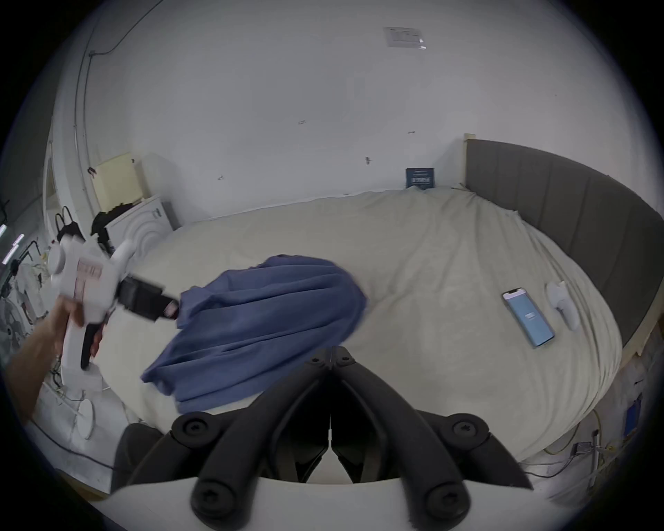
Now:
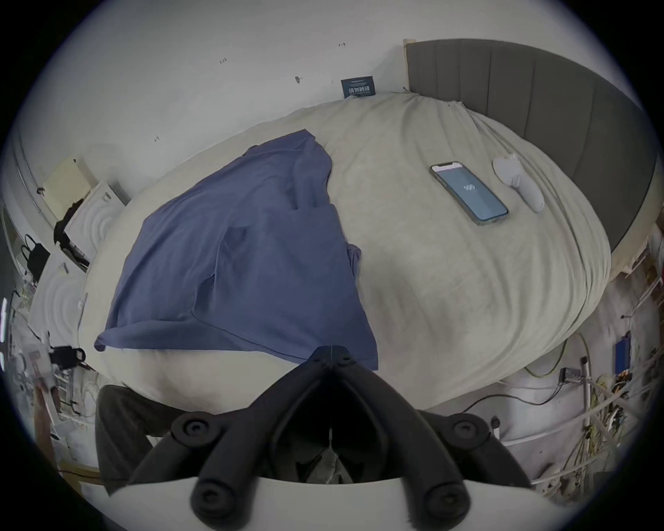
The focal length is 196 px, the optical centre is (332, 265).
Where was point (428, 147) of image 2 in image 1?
[498, 270]
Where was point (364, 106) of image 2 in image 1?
[433, 206]
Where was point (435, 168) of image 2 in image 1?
[506, 296]
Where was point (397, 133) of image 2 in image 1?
[473, 251]
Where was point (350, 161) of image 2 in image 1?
[440, 279]
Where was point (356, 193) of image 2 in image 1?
[450, 317]
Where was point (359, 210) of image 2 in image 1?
[454, 335]
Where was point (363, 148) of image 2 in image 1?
[448, 265]
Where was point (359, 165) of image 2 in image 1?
[448, 285]
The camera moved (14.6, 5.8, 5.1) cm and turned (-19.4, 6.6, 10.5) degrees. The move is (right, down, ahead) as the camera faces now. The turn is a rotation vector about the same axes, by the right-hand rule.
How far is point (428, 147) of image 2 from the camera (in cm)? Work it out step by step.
Same point in image 1: (498, 270)
Lens distortion: too large to triangulate
Estimated depth ~ 32.5 cm
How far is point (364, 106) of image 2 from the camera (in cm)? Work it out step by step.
Same point in image 1: (433, 206)
Lens distortion: too large to triangulate
Estimated depth ~ 57.2 cm
